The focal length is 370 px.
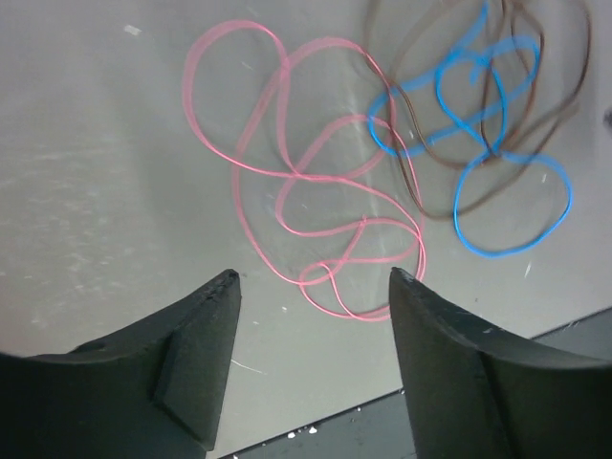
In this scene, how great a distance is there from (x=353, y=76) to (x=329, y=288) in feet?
0.448

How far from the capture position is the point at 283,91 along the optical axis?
0.705 feet

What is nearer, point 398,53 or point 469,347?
point 469,347

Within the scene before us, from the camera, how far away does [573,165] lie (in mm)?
273

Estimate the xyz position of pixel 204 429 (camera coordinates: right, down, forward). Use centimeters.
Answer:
(-2.9, 5.5, 10.2)

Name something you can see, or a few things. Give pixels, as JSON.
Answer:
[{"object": "brown cable", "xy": [450, 214]}, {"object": "pink cable", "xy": [330, 231]}, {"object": "blue cable", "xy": [497, 253]}]

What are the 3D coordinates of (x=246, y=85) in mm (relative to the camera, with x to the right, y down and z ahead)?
(-36, -82, 210)

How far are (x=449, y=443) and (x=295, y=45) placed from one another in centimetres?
20.2

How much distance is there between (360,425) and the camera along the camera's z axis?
11.62 inches

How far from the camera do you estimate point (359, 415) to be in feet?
0.960

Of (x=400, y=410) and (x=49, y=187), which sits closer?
(x=49, y=187)

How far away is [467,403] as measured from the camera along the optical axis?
0.072 meters

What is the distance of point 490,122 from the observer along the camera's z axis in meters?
0.248

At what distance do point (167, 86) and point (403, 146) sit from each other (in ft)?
0.474

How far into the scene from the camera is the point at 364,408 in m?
0.292

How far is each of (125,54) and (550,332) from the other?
14.54 inches

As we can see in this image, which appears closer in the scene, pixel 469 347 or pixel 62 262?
pixel 469 347

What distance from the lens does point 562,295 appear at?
0.306m
